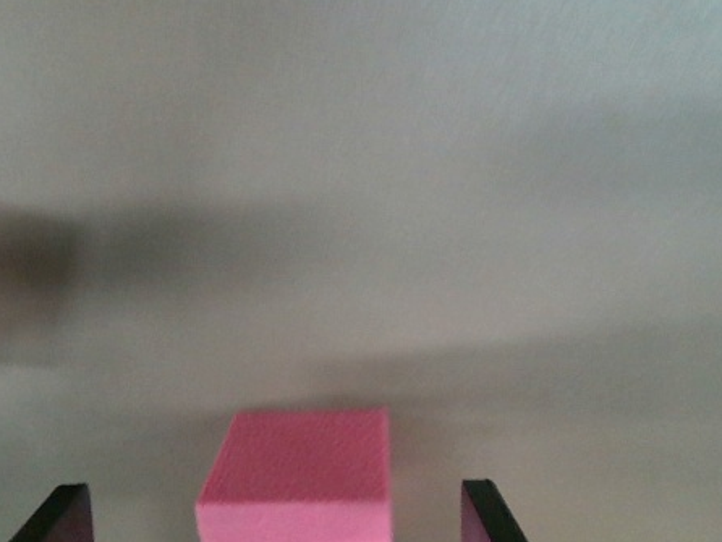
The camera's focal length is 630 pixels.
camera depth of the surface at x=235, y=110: 8.6 inches.
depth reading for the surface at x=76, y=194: 8.9 inches.
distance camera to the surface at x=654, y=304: 9.2 inches.
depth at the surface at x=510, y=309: 9.2 inches.
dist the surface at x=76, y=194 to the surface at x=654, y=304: 8.5 inches.
